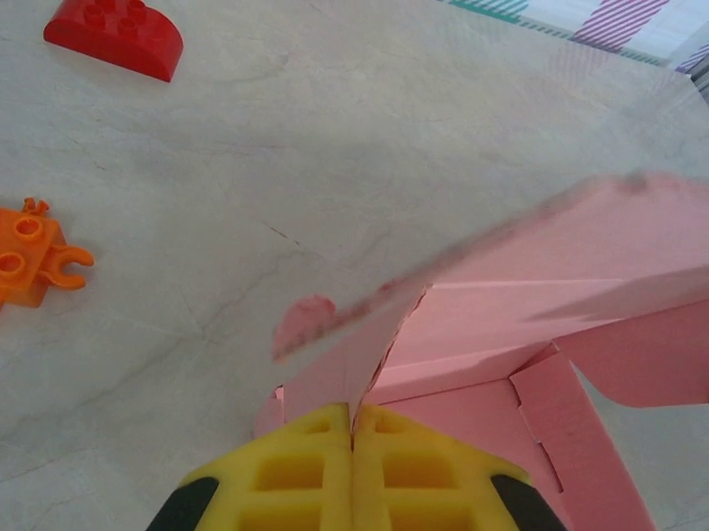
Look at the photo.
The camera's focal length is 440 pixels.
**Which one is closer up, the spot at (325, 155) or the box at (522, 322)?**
box at (522, 322)

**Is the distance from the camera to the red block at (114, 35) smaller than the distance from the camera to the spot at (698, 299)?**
no

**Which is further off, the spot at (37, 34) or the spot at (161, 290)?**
spot at (37, 34)

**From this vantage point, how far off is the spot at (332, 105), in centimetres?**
29.2

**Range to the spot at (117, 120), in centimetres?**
22.6

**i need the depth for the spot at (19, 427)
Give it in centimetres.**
15.7

